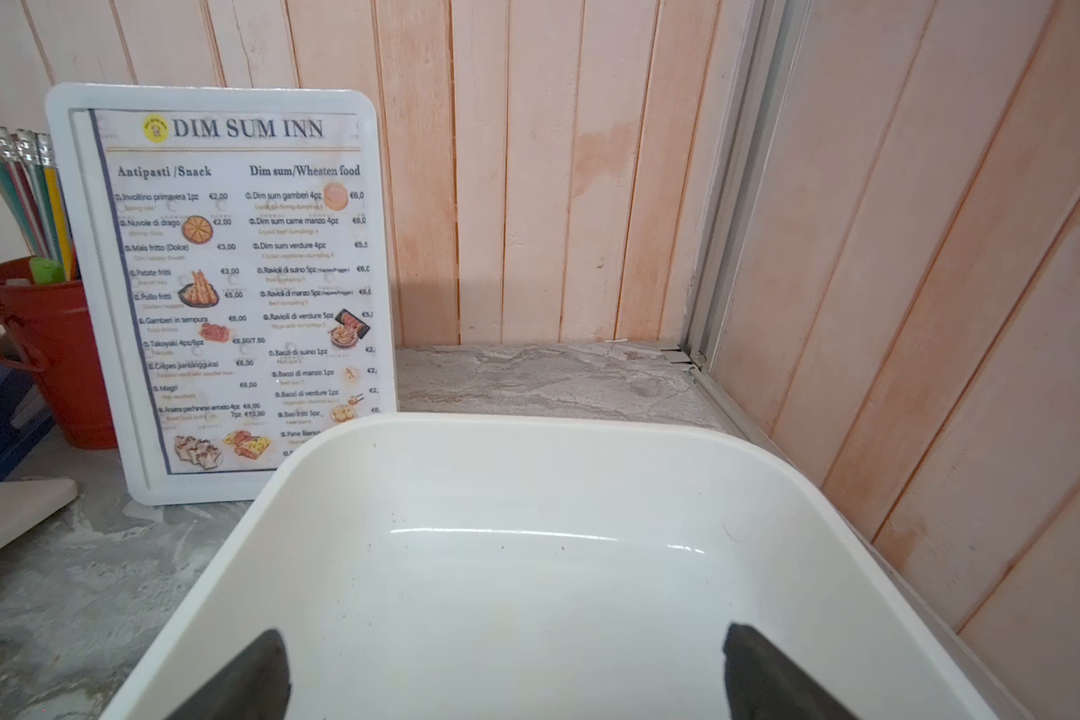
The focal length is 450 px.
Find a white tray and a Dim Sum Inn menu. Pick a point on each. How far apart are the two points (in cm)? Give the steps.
White tray: pixel (504, 578), depth ≈ 24.2 cm
Dim Sum Inn menu: pixel (239, 194), depth ≈ 25.5 cm
Offset across the image ≈ 24.8 cm
Depth offset = 25.5 - 24.2 = 1.3 cm
Total distance = √(offset across the image² + depth offset²) = √(24.8² + 1.3²) = 24.8 cm
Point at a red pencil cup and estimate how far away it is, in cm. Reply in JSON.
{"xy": [42, 314], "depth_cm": 28.8}
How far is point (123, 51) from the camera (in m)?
0.393
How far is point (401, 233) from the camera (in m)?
0.471
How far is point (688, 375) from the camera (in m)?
0.470
